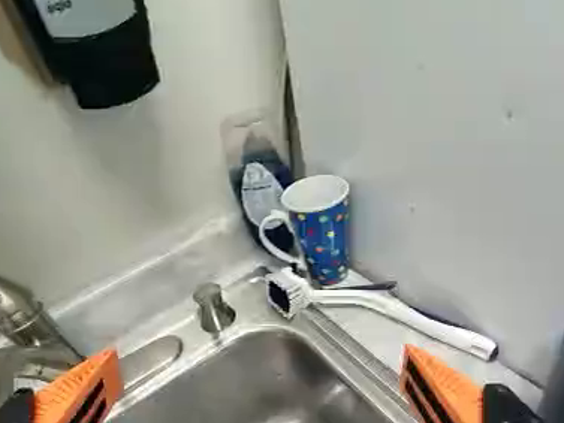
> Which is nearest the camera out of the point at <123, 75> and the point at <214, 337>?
The point at <123, 75>.
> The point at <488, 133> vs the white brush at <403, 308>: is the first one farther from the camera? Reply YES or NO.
NO.
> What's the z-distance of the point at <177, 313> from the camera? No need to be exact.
54 cm.
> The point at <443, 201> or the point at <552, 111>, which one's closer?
The point at <552, 111>.
